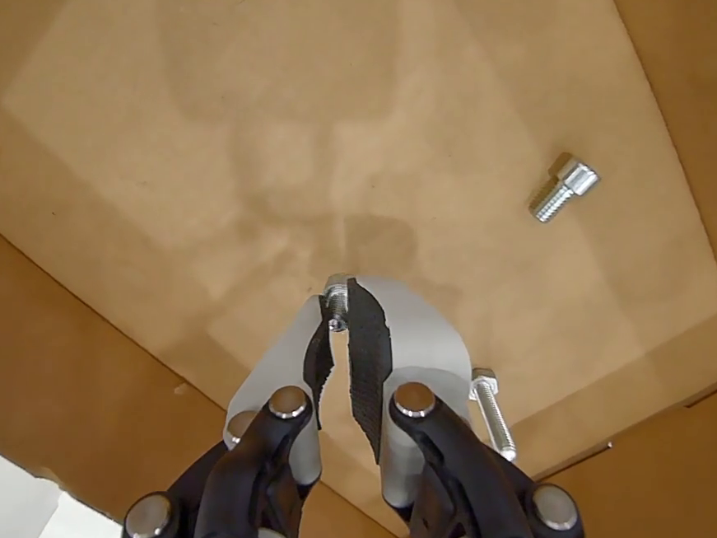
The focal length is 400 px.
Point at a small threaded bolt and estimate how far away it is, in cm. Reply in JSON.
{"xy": [575, 179], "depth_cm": 12.0}
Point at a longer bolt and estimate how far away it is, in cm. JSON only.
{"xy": [483, 381], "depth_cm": 16.5}
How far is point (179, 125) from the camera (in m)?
0.12
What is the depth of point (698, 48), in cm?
9.2
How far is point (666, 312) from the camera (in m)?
0.15
